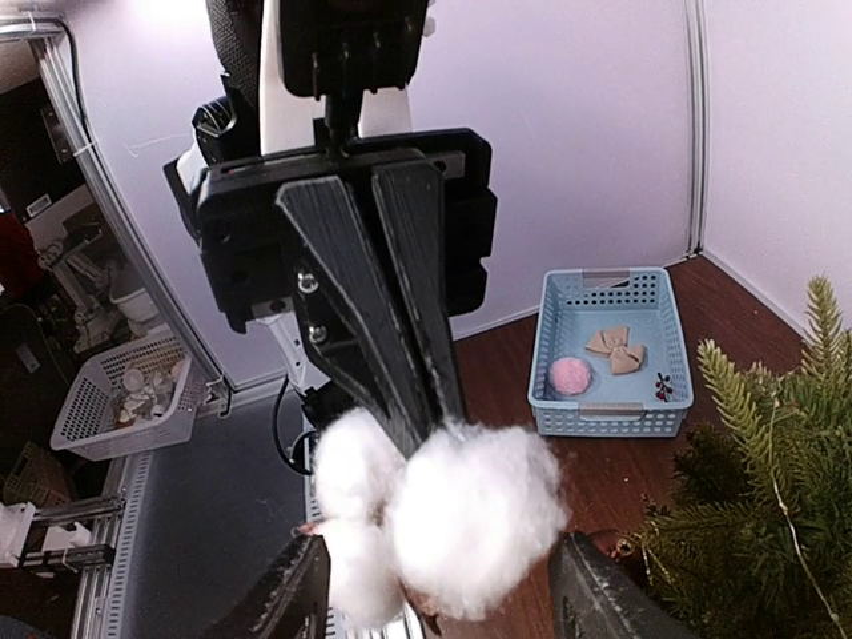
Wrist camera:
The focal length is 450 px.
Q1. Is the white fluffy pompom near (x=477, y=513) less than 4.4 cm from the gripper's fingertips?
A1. yes

